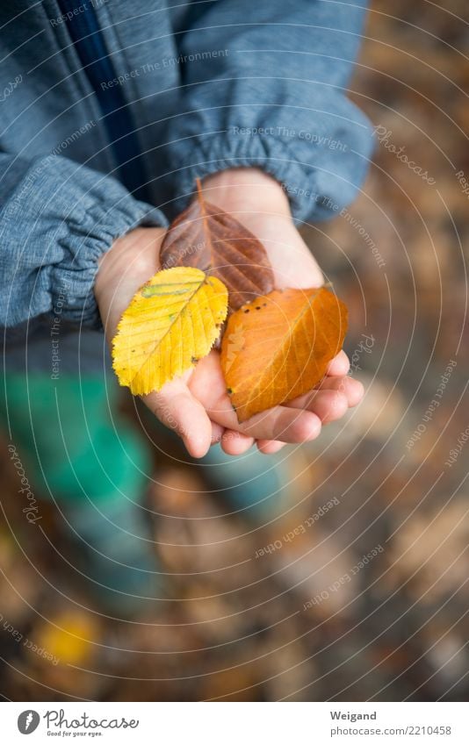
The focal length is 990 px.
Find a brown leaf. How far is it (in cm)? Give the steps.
Pixel: (281, 347)
Endpoints: (230, 396), (334, 296)
Apparent span = sqrt((334 - 230)**2 + (396 - 296)**2) = 144 px
Physical span ~ 6.4 cm
Depth = focal length * physical span / apparent span = 990 * 6.4 / 144 = 44.0 cm
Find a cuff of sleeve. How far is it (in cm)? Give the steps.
Pixel: (284, 162)
Endpoints: (171, 161), (366, 169)
Apparent span = sqrt((366 - 171)**2 + (169 - 161)**2) = 195 px
Physical span ~ 9.7 cm
Depth = focal length * physical span / apparent span = 990 * 9.7 / 195 = 49.2 cm
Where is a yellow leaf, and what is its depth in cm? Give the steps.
Pixel: (168, 327)
Endpoints: (121, 384), (210, 276)
Apparent span = sqrt((210 - 121)**2 + (384 - 276)**2) = 140 px
Physical span ~ 6.2 cm
Depth = focal length * physical span / apparent span = 990 * 6.2 / 140 = 43.8 cm
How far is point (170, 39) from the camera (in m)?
0.491
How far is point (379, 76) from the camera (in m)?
0.575
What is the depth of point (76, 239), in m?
0.459
